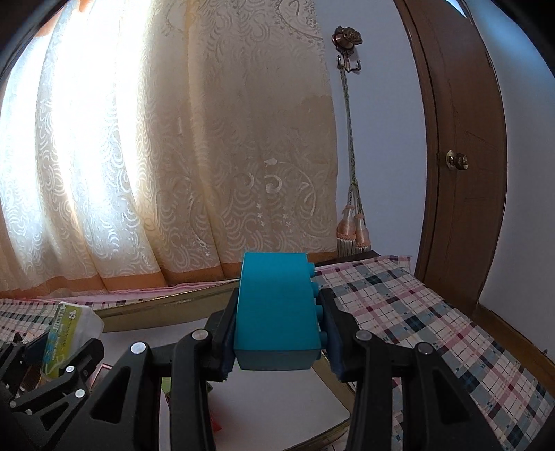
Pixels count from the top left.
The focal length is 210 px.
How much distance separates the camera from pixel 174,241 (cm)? Pixel 174,241 sits about 30.6 cm away.
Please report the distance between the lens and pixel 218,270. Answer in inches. Somewhere near 13.5 in.
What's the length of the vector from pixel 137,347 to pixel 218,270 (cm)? Roughly 28.5 cm.
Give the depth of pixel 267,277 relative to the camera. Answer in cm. Roughly 11.3 cm from the viewpoint.
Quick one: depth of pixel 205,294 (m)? 0.246 m or so.
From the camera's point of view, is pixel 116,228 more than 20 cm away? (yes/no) yes
